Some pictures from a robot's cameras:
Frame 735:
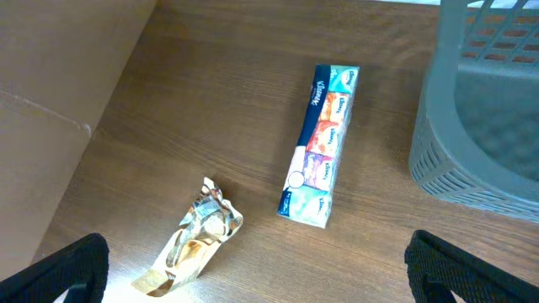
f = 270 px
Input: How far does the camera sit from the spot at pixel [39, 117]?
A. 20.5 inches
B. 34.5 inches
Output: A. 20.5 inches
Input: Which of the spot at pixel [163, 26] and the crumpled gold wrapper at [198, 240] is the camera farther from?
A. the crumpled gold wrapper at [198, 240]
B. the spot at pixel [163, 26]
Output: B. the spot at pixel [163, 26]
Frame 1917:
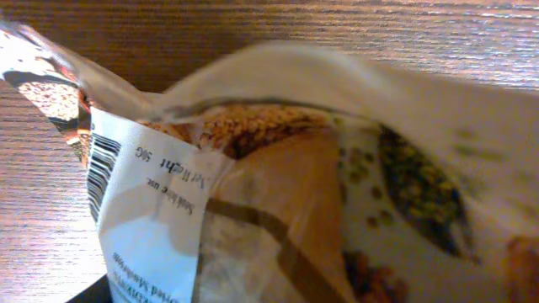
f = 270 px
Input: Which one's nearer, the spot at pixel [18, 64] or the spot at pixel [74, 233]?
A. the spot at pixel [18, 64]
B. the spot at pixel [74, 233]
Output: A. the spot at pixel [18, 64]
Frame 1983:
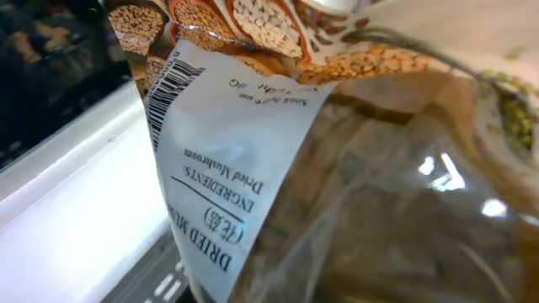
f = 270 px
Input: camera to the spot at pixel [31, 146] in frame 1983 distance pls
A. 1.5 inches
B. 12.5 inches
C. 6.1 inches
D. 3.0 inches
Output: B. 12.5 inches
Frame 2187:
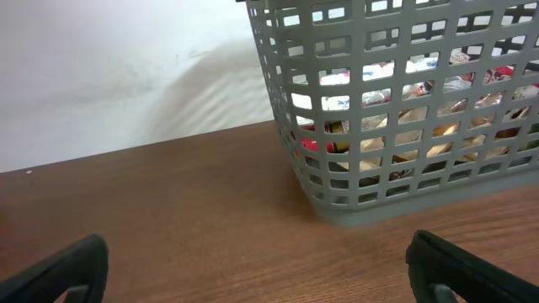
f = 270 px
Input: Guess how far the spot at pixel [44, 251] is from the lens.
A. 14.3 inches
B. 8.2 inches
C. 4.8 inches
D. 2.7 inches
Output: A. 14.3 inches
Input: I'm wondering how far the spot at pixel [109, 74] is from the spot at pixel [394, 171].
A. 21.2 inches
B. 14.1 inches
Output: A. 21.2 inches
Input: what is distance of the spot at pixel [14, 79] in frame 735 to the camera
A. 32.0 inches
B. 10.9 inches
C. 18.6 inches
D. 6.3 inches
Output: C. 18.6 inches
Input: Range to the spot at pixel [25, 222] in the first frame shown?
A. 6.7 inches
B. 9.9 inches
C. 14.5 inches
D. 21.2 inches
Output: D. 21.2 inches
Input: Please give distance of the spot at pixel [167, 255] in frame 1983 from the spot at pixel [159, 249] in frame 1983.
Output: 0.5 inches
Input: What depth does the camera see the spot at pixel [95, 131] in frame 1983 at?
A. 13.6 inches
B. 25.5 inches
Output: A. 13.6 inches
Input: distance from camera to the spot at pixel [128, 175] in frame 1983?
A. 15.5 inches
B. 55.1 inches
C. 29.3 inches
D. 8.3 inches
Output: A. 15.5 inches
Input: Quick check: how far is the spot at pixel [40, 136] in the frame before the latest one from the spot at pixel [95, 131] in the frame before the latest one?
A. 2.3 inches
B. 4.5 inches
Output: A. 2.3 inches
